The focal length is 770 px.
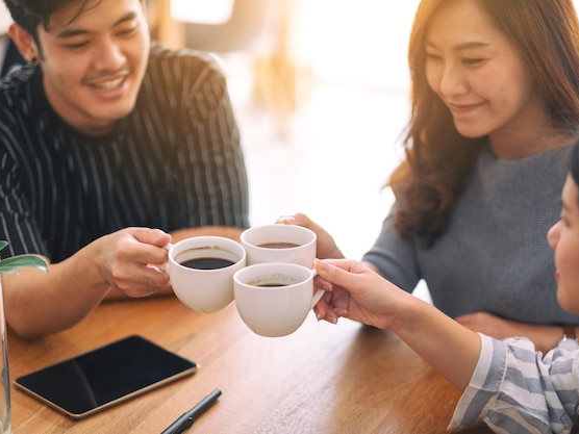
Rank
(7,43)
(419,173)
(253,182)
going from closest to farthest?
(419,173)
(7,43)
(253,182)

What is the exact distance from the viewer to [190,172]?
180cm

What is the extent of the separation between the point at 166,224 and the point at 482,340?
93 cm

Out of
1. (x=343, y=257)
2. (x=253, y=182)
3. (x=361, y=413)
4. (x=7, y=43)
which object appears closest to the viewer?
(x=361, y=413)

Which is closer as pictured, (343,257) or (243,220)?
(343,257)

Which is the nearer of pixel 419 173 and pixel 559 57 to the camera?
pixel 559 57

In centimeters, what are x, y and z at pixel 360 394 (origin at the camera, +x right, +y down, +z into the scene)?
(10, 26, 112)

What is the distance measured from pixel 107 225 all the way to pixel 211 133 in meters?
0.32

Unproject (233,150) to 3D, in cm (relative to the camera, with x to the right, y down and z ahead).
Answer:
(-13, -16, 183)

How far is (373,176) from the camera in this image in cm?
409

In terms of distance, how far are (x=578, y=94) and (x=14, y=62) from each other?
2262 mm

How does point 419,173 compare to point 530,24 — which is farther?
point 419,173

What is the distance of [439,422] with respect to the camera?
106 cm

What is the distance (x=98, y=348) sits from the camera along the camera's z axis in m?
1.23

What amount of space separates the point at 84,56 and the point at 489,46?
0.79m

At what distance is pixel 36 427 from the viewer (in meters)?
1.04

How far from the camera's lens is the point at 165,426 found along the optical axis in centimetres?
104

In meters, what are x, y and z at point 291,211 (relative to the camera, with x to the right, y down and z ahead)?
(0.01, -0.03, 3.71)

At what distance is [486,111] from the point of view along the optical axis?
1.40 meters

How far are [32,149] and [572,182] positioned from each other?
1147 mm

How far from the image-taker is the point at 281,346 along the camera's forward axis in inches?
48.9

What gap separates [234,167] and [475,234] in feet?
2.01

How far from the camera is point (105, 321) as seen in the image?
52.0 inches
